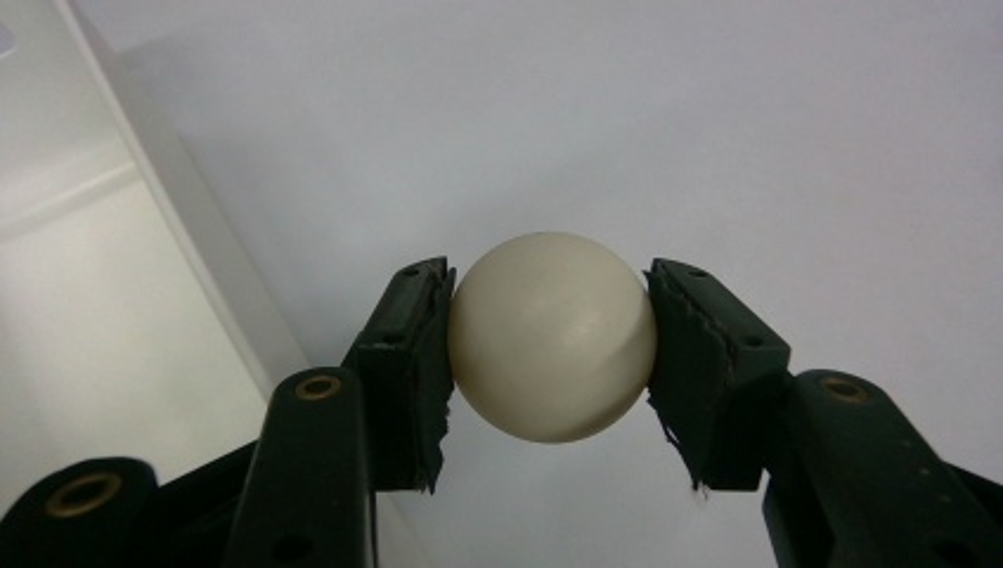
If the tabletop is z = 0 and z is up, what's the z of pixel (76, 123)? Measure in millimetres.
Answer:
It's 23 millimeters up.
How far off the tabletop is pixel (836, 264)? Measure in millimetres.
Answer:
Its height is 0 millimeters.
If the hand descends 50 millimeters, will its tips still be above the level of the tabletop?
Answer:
yes
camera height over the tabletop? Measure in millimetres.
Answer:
It's 208 millimeters up.
